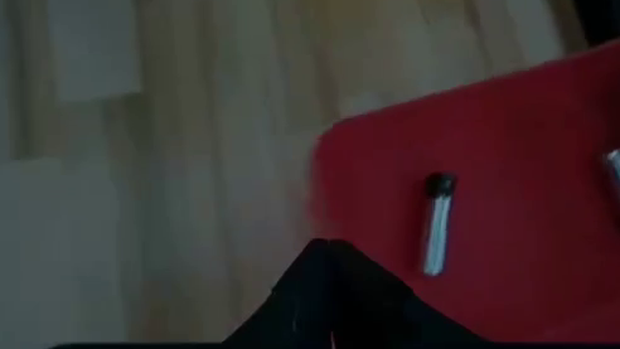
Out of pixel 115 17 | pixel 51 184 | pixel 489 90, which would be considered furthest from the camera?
pixel 489 90

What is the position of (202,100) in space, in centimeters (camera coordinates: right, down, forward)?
(-5.5, -3.8, 20.9)

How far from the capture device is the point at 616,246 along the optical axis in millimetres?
224

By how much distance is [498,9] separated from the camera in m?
0.246

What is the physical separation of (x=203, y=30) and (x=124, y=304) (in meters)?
0.144

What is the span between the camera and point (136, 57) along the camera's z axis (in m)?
0.208

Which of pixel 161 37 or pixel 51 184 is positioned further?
pixel 161 37

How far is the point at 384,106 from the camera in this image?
223 millimetres

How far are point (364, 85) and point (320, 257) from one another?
0.151m

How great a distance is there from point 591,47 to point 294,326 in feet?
0.889

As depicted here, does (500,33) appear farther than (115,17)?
Yes

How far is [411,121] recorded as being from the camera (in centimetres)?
22.3

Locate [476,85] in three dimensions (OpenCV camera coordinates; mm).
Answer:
(92, -49, 233)

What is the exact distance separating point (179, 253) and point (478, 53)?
195mm

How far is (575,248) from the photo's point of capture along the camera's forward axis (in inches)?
8.68

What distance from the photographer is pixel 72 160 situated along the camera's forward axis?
19.2 centimetres

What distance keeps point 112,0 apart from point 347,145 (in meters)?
0.146

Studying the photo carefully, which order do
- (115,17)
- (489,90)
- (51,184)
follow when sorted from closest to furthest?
(51,184)
(115,17)
(489,90)

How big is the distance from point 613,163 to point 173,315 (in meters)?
0.242

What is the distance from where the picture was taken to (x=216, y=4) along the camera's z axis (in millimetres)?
221

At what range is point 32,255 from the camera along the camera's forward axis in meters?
0.181

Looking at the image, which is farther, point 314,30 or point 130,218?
point 314,30

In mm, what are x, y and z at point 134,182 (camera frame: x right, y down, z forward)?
(-86, 4, 195)
